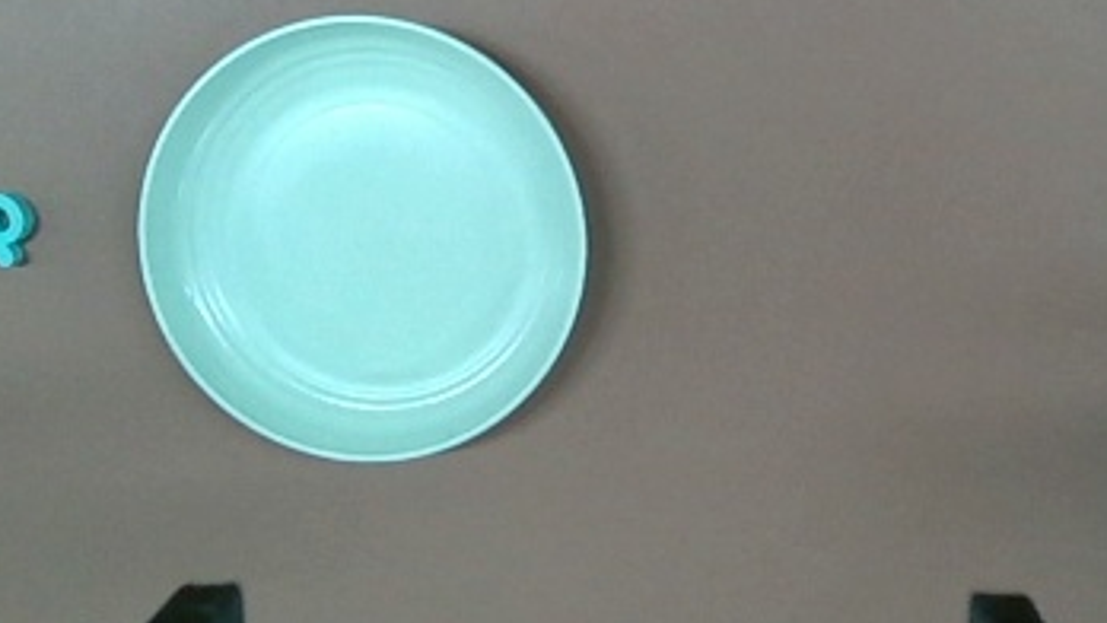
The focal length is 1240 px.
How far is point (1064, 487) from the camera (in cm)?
56.0
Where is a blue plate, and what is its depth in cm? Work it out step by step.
Position in the image: (361, 214)
Opposite edges: (141, 238), (583, 238)
Size in pixels = 583 - 141 = 442 px
True size: about 19.7 cm
Depth = focal length * true size / size in pixels = 1240 * 19.7 / 442 = 55.3 cm
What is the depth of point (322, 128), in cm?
54.8
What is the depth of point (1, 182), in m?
0.562
